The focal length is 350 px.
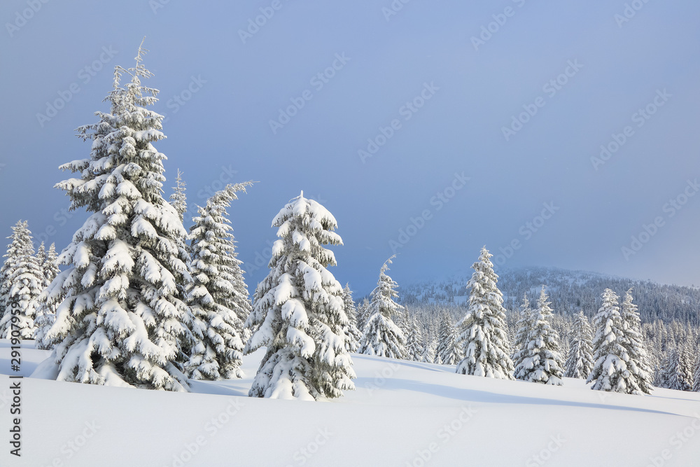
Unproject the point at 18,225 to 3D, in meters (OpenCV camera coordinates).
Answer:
(-31.02, -0.72, 32.97)

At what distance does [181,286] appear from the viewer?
1381cm

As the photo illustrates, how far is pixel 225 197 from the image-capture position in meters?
19.6

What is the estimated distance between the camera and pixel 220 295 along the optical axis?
18266mm

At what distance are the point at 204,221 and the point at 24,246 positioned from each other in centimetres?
2667

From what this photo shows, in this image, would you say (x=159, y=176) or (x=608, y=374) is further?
(x=608, y=374)

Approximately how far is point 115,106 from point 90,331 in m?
8.27

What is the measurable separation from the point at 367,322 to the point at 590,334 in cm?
3567

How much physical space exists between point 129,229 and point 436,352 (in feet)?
199

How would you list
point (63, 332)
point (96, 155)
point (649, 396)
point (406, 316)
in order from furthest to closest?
point (406, 316), point (649, 396), point (96, 155), point (63, 332)

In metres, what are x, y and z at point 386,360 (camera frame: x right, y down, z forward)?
(3.05, 10.52, 29.23)

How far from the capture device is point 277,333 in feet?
43.1

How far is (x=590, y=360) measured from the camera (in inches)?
1943

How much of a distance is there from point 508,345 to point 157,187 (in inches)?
1112

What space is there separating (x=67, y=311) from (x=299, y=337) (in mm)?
7458

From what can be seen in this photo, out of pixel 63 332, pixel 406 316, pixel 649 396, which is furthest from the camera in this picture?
pixel 406 316

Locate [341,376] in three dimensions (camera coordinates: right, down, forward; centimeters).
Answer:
(-30, 529, 1304)

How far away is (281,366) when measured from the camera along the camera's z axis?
12664 millimetres

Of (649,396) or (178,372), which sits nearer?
(178,372)

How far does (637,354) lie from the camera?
28.7 m

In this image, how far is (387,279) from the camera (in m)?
37.1

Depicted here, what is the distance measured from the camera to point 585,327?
48594mm
